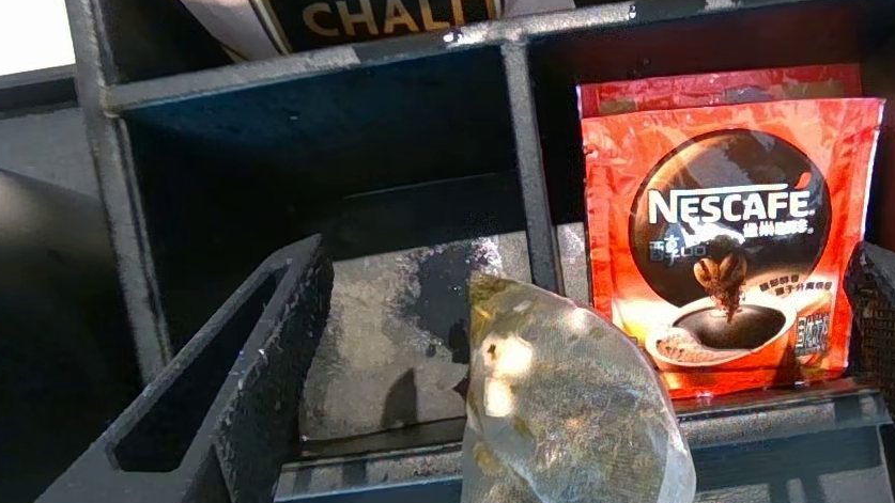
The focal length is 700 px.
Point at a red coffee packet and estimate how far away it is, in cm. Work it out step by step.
Pixel: (725, 185)
Edges: (590, 256), (857, 243)
Span in the image = √((857 - 590)² + (256 - 243)²) = 267 px
True span ≈ 5.8 cm
Distance = focal length × true span / span in the image = 700 × 5.8 / 267 = 15.2 cm
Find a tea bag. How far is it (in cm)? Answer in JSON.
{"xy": [577, 466], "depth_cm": 11.0}
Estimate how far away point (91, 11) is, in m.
0.134
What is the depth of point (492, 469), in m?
0.120
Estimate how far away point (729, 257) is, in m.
0.151
